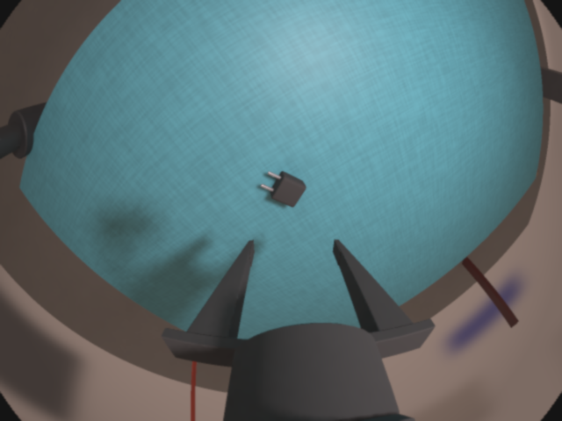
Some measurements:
In this photo, of the charger near [285, 189] and the point at [330, 291], the one closer to the camera is the charger near [285, 189].
Of the point at [76, 117] and the point at [428, 88], the one farther from the camera is the point at [428, 88].
By my estimate, the point at [113, 226] is 27 cm from the camera.
